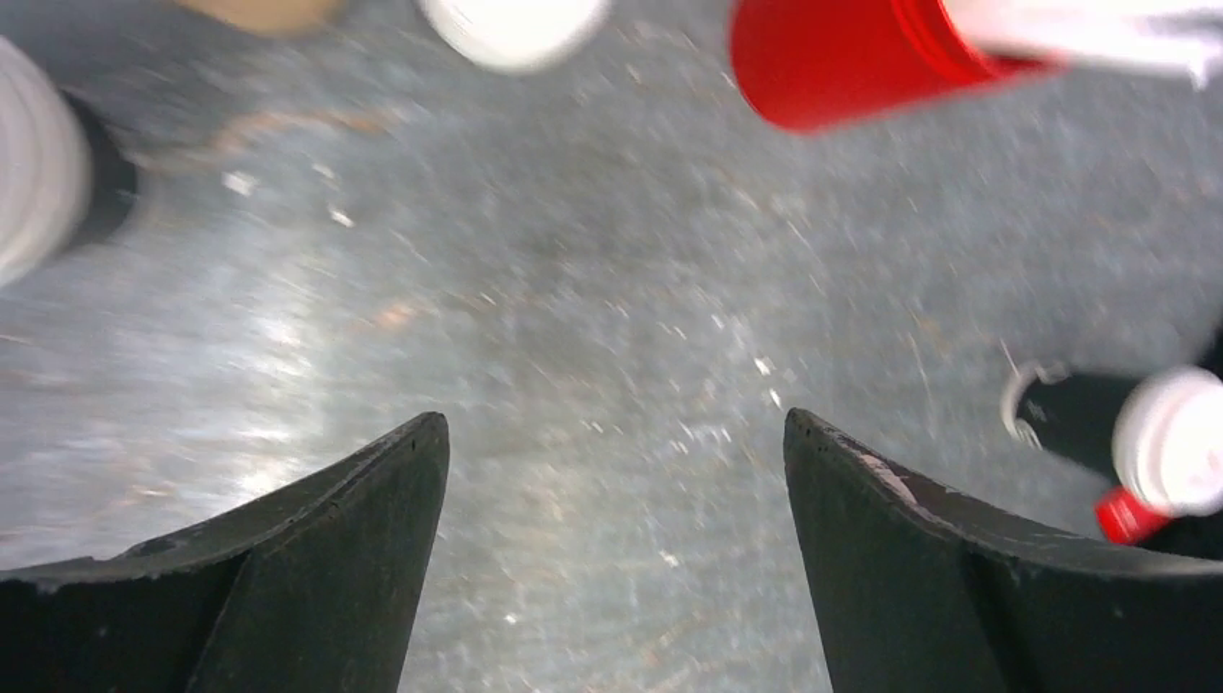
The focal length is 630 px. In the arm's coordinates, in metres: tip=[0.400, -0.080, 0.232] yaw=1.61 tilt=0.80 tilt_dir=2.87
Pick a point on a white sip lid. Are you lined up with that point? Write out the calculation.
White sip lid: pixel (1170, 422)
Going straight down, the gripper lands at: (503, 334)
Offset right in the picture ≈ 0.388 m
Offset up in the picture ≈ -0.058 m
Picture right, in the arm's axes = (cos(yaw), sin(yaw)) = (cos(1.61), sin(1.61)) = (-0.039, 0.999)
Picture up, in the arm's axes = (-sin(yaw), cos(yaw)) = (-0.999, -0.039)
Move = offset right × picture right + offset up × picture up = 0.388 × (-0.039, 0.999) + (-0.058) × (-0.999, -0.039) = (0.043, 0.390) m
Target = tip + move = (0.400, -0.080) + (0.043, 0.390) = (0.443, 0.310) m
Length of the move = √(0.043² + 0.390²) = 0.392 m
Lined up (within 0.02 m)? 0.392 ≥ 0.02, so no
